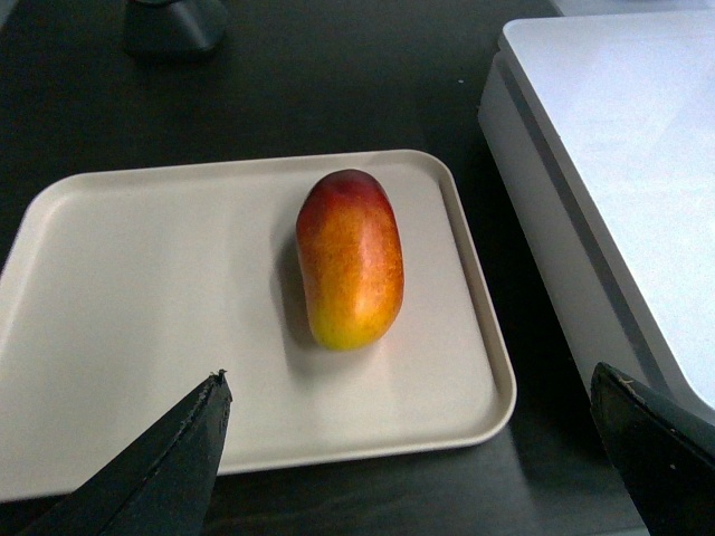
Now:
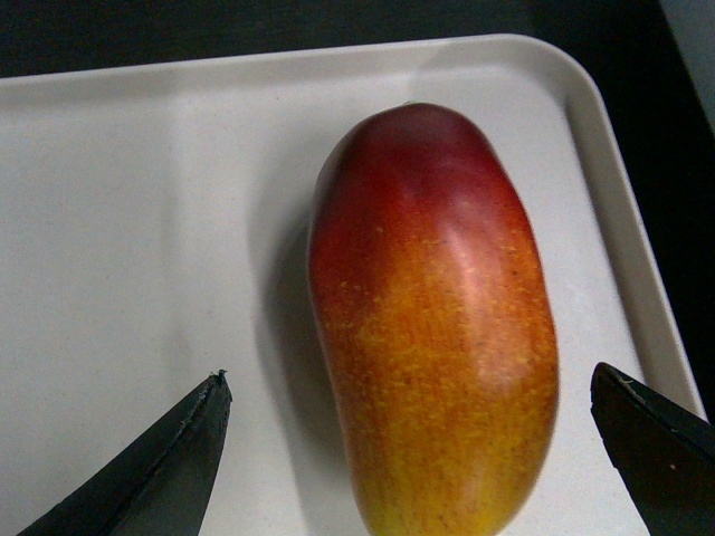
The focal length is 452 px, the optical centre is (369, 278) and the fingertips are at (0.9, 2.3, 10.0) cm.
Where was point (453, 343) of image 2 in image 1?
[348, 241]
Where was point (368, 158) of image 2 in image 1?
[322, 185]
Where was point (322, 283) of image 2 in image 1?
[300, 230]
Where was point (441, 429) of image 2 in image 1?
[342, 272]
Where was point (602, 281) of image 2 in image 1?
[453, 263]
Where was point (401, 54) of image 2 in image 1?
[353, 158]
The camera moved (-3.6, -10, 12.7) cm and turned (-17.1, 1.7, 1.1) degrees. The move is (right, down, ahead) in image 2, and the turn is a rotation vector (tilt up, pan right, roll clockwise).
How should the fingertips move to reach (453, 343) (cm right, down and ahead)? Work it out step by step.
Match in image 1: (348, 241)
Lens distortion: small
With the camera's turn undone = (348, 241) rotated by (17.1, -1.7, -1.1) degrees = (330, 98)
Disparity in y = 98 - 343 = -245 px
Pixels from centre = 98 - 278 = -180 px
Depth = (focal length · move down - pixels from centre · move ahead) / disparity = (452 · (-10) - (-180) · 12.7) / (-245) = (-4520 - (-2286)) / (-245) = -2234 / (-245) = 9.1 cm
Right of the camera = (x - centre x) · depth / focal length = (453 - 369) · 9.1 / 452 = 1.7 cm
Down from the camera = (y - centre y) · depth / focal length = (343 - 278) · 9.1 / 452 = 1.3 cm
From the fingertips = (right, down, depth) - fingertips = (1.7, 1.3, 9.1) - (0.9, 2.3, 10.0) = (0.8, -1.0, -0.9) cm
Is that point where the fingertips would close? maybe
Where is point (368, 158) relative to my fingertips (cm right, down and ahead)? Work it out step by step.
Match in image 1: (322, 185)
Lens distortion: small
With the camera's turn undone = (322, 185) rotated by (17.1, -1.7, -1.1) degrees = (299, 31)
Disparity in y = 31 - 158 = -127 px
Pixels from centre = 31 - 278 = -247 px
Depth = (focal length · move down - pixels from centre · move ahead) / disparity = (452 · (-10) - (-247) · 12.7) / (-127) = (-4520 - (-3136.9)) / (-127) = -1383.1 / (-127) = 10.9 cm
Right of the camera = (x - centre x) · depth / focal length = (368 - 369) · 10.9 / 452 = 0.0 cm
Down from the camera = (y - centre y) · depth / focal length = (158 - 278) · 10.9 / 452 = -2.9 cm
From the fingertips = (right, down, depth) - fingertips = (0.0, -2.9, 10.9) - (0.9, 2.3, 10.0) = (-0.9, -5.2, 0.9) cm
Is that point where the fingertips would close? no
